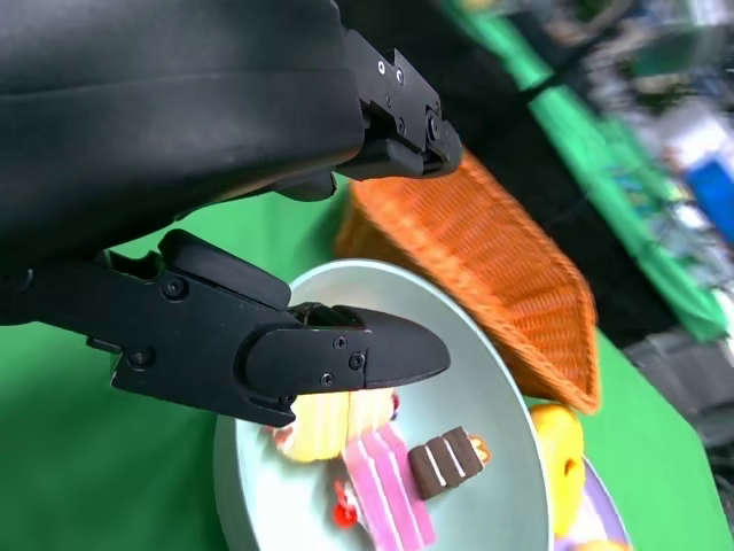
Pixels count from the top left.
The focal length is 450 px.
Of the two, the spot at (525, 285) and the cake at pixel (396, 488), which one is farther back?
The spot at (525, 285)
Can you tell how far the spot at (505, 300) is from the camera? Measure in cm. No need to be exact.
Roughly 51 cm
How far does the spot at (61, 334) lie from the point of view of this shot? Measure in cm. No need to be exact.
Roughly 23 cm
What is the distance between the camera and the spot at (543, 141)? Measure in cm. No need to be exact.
Roughly 87 cm
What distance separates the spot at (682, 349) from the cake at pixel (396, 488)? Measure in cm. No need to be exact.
Roughly 106 cm
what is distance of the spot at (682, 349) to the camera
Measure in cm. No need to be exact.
Roughly 103 cm
